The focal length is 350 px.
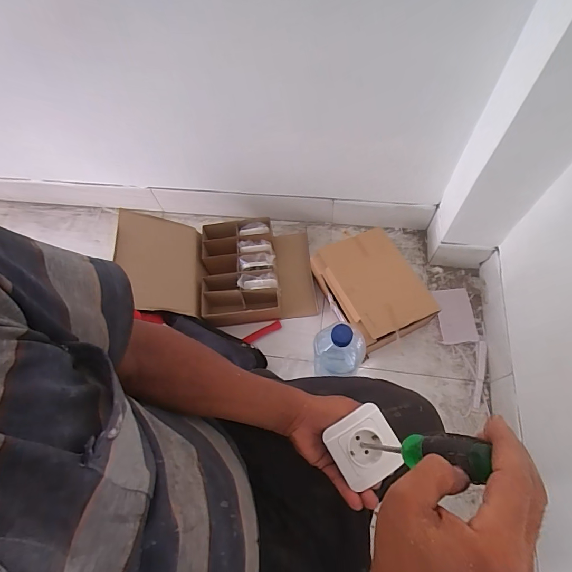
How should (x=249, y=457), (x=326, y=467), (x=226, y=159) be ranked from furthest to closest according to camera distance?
(x=226, y=159) > (x=249, y=457) > (x=326, y=467)

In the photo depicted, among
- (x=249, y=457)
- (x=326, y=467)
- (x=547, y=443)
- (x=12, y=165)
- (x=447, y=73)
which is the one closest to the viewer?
(x=326, y=467)

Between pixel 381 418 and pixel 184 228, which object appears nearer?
pixel 381 418

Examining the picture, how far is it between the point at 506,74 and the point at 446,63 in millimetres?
108

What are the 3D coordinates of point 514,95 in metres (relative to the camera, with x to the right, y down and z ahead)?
(0.397, -0.332, 0.609)

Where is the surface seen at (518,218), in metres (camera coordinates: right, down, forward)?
(0.469, -0.137, 0.705)

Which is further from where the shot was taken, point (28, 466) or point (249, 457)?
point (249, 457)

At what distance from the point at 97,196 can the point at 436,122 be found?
93.6 cm

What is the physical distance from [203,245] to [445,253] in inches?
23.92

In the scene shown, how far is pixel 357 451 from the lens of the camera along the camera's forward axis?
0.44 meters

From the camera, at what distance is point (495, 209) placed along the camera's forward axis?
0.69 metres

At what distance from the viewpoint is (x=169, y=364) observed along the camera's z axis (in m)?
0.39

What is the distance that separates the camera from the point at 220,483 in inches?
13.31

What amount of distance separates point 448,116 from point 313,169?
0.30 meters

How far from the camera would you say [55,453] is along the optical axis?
7.33 inches

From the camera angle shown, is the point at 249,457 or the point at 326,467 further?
the point at 249,457

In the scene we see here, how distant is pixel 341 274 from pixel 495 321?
0.38 meters

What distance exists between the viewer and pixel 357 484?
16.47 inches

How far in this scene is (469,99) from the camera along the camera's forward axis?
62.8 centimetres

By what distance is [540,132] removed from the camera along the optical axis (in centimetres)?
52.6

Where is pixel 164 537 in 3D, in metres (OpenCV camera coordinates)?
(-0.089, 0.183, 0.255)

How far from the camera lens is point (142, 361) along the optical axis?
37.2cm

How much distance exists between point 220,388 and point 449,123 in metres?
0.64
